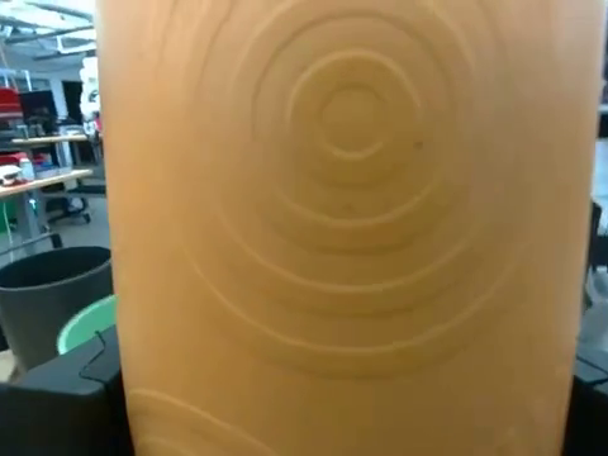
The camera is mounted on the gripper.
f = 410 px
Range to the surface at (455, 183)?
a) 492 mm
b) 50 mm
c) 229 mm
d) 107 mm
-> b)
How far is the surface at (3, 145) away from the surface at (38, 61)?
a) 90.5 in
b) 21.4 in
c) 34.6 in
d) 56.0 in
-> d)
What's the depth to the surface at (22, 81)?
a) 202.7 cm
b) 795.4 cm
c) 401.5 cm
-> c)
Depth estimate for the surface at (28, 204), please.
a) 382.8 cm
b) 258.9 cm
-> b)
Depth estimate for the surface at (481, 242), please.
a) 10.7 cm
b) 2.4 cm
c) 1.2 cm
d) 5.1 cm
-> d)
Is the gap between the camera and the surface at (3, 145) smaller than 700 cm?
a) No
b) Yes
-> b)
